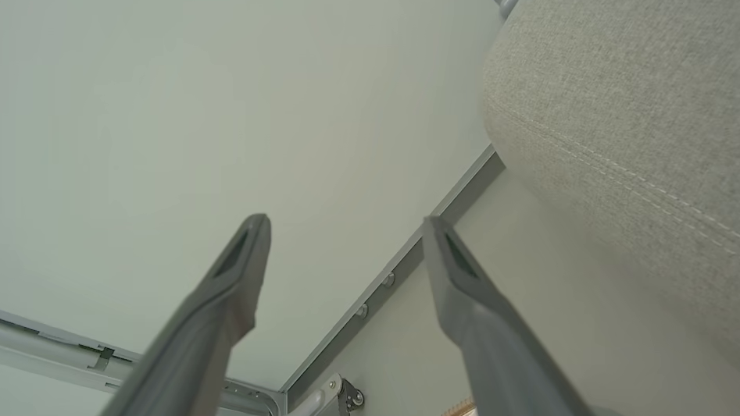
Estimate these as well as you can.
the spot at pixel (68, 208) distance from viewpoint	60.9 centimeters
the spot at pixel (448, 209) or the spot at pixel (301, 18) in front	The spot at pixel (301, 18)
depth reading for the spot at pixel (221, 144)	62.7 centimeters
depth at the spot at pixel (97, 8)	48.2 centimeters
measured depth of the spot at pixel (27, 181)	56.7 centimeters
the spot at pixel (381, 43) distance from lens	60.7 centimeters
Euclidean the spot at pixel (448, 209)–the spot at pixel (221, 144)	48.7 centimeters
